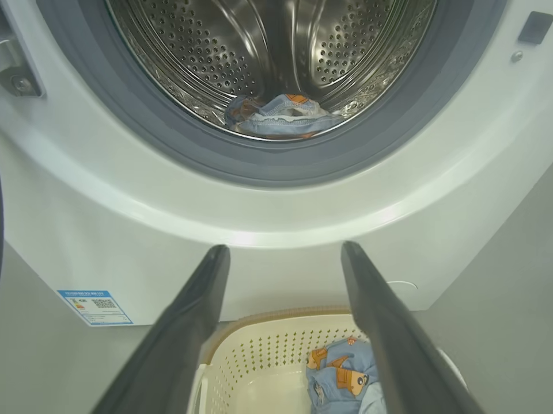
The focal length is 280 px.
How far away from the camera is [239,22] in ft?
1.452

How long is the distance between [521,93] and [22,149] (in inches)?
16.20

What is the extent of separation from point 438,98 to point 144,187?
27.3 cm

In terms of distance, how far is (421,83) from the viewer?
0.764 feet

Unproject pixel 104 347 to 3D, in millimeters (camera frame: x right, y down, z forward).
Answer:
(-259, 212, 443)

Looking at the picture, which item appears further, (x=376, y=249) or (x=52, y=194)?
(x=376, y=249)

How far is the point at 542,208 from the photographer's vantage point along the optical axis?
0.714 m

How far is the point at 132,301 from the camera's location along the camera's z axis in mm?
391

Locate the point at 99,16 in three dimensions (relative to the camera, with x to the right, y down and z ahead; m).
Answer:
(-0.121, -0.131, 0.194)

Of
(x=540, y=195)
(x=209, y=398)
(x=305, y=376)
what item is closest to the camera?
(x=209, y=398)

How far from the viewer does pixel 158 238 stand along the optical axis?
1.004ft

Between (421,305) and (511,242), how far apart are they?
0.350 meters

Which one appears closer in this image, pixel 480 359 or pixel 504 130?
pixel 504 130

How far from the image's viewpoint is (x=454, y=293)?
52.6 centimetres

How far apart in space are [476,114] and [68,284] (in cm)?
47.7

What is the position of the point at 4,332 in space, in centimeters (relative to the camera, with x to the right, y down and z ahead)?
(-42.4, 19.6, 45.3)

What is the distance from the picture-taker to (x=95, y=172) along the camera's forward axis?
25.9 cm

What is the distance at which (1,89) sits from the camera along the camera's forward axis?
198mm

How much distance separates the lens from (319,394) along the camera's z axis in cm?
36.9

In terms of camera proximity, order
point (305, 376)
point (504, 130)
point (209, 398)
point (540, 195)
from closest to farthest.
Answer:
point (504, 130) < point (209, 398) < point (305, 376) < point (540, 195)

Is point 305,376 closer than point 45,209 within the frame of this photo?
No

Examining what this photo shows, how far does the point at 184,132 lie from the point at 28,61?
112 mm

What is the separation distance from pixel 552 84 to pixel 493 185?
10.5cm
